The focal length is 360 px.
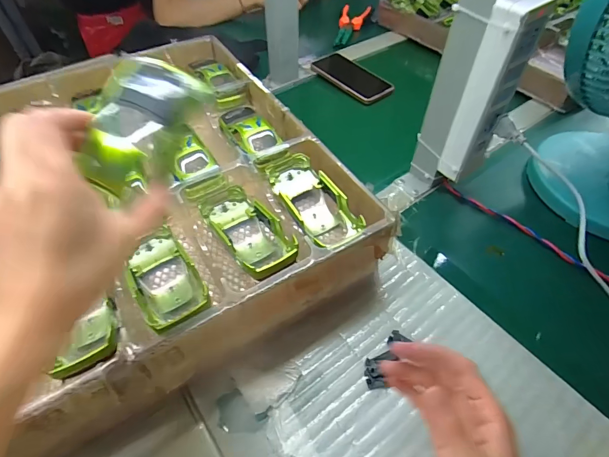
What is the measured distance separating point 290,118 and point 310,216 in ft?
0.436

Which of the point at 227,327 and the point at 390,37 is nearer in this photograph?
the point at 227,327

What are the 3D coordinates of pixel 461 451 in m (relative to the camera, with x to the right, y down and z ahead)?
(0.096, 0.137, 0.223)

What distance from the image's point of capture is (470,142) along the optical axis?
0.407m

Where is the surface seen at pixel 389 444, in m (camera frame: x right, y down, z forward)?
(0.071, 0.180, 0.304)

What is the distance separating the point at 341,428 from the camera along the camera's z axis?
31.5cm

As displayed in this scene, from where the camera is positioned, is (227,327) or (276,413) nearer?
(227,327)

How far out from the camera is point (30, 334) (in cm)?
17.8

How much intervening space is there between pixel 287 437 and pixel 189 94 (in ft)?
0.919

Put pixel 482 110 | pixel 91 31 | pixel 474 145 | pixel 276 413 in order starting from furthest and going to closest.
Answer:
pixel 91 31, pixel 474 145, pixel 482 110, pixel 276 413

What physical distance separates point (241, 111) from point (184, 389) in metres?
0.340

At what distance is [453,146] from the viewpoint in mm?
425

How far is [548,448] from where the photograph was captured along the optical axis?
0.309 m

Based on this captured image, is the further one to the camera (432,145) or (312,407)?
(432,145)

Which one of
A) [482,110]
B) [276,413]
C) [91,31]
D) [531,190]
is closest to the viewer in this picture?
[276,413]

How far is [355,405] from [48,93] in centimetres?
55.2

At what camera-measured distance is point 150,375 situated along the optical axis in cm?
27.1

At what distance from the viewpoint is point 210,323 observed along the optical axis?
0.285 m

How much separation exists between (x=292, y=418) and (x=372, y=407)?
2.80 inches

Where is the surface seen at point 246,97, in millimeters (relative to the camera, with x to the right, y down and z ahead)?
(-83, -188, 525)

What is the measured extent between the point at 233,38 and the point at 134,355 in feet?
1.978

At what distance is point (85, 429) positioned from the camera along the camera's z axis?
282mm

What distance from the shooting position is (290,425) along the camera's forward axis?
0.315 meters
